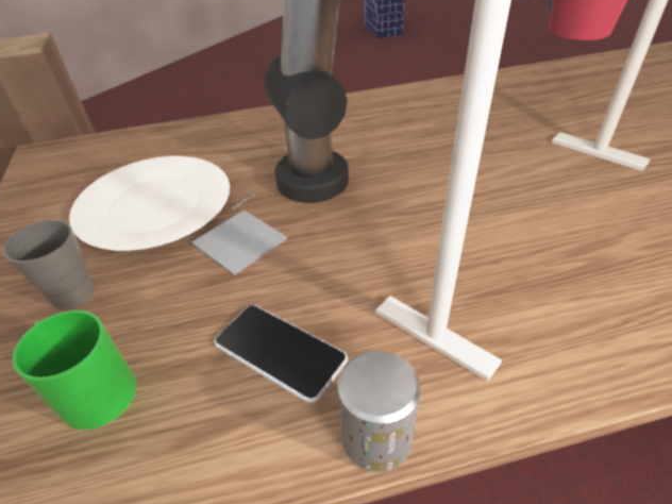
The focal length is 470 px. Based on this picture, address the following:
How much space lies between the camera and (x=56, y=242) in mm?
644

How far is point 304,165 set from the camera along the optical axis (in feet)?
2.546

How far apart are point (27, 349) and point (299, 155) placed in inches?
18.27

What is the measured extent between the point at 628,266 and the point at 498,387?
0.292m

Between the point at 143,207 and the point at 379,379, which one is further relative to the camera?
the point at 143,207

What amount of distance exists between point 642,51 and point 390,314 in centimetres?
57.4

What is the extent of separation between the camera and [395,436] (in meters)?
0.411

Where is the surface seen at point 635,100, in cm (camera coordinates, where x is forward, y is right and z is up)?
(101.4, 63.4, 32.0)

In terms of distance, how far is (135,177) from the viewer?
0.866 metres

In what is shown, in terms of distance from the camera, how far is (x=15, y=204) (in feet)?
2.736

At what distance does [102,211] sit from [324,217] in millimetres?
379

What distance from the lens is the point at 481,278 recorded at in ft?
2.144

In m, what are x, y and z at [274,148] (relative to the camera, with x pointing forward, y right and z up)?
(0.936, -0.121, 0.204)

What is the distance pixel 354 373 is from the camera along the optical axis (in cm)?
42.2

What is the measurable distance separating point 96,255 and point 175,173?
0.733 feet

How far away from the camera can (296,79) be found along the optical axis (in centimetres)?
67.2

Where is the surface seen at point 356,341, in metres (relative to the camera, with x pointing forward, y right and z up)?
(0.582, 0.026, -0.112)

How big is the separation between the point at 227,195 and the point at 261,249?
0.482ft

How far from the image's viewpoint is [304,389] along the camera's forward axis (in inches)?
20.72
